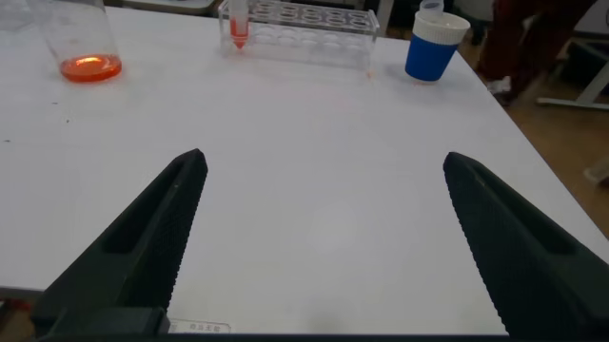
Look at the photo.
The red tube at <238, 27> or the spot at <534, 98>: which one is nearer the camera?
the red tube at <238, 27>
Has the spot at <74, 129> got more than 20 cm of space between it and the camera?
yep
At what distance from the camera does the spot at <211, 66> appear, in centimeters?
48.1 cm
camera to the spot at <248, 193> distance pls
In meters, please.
0.298 m
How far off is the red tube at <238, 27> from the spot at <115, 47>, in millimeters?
177 mm
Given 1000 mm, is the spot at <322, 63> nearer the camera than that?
yep
